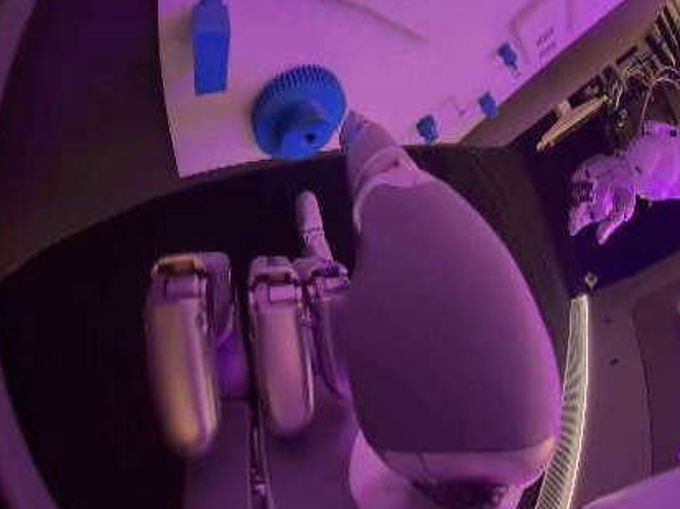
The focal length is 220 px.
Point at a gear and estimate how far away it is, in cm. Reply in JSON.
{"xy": [298, 112], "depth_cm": 11.3}
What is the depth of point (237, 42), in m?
0.072
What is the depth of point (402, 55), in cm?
12.9
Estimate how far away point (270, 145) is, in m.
0.127
